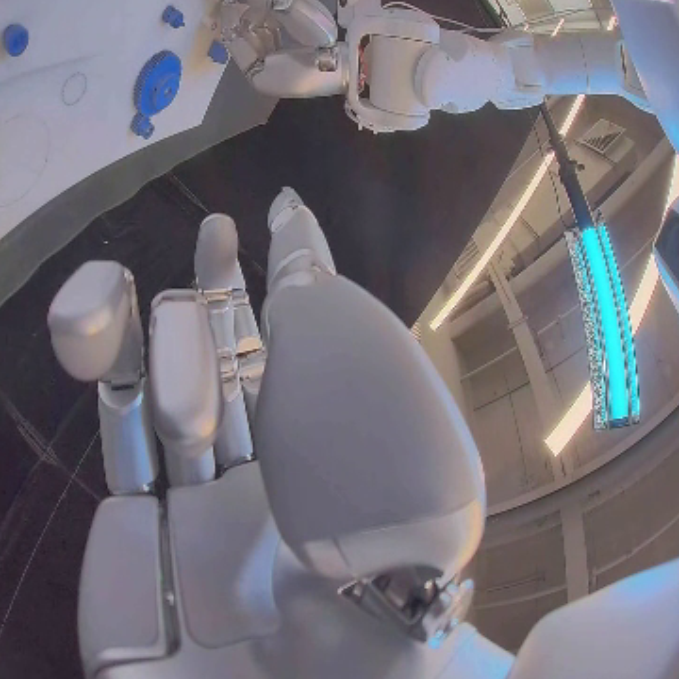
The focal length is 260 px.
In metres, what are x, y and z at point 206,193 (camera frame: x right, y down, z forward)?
(-0.454, -0.404, 0.735)

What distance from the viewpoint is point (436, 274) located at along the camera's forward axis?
134.5 cm

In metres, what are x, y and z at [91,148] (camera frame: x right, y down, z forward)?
(-0.226, -0.139, 0.131)

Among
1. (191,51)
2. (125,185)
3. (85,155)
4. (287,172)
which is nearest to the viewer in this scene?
(85,155)

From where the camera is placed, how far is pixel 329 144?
0.941m

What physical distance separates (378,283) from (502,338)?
215.3cm

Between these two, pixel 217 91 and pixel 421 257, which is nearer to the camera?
pixel 217 91

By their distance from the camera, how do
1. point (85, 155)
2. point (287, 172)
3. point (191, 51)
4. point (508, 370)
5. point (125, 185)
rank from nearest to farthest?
point (85, 155) < point (191, 51) < point (125, 185) < point (287, 172) < point (508, 370)

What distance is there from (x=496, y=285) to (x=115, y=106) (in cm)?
317.9

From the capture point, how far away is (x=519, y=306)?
8.335ft

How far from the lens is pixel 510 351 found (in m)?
2.531

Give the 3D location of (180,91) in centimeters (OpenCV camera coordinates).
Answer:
(-18.9, -24.4, 20.8)

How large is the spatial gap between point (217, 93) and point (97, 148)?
234mm

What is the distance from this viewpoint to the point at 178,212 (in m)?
0.659

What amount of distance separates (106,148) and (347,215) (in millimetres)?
1044

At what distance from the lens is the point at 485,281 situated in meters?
2.778

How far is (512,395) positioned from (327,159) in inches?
108.72

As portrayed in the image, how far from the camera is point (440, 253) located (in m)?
1.295

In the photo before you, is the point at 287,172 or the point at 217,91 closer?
the point at 217,91

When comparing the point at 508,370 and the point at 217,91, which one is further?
the point at 508,370

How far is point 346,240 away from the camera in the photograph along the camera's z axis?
3.805 ft

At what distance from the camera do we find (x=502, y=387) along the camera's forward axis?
2615mm

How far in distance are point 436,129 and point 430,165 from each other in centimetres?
14.4
